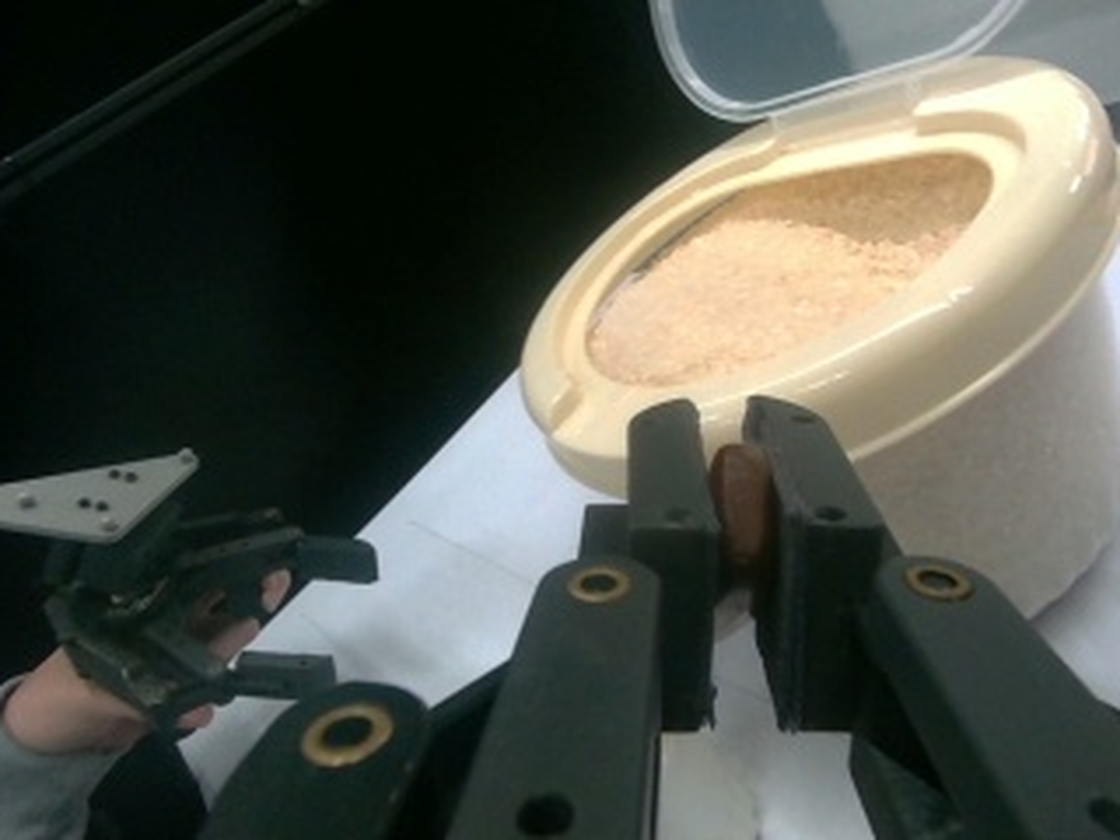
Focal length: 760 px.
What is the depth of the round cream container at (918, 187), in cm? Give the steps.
Real size ≈ 19.3 cm
Edge pixels: (620, 219), (1118, 363)
Size in the image = √((1118 - 620)² + (363 - 219)²) = 518 px
Distance = focal length × real size / size in the image = 760 × 19.3 / 518 = 28.3 cm
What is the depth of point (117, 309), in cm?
98.8
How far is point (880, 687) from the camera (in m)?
0.073
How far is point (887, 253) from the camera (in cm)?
25.7
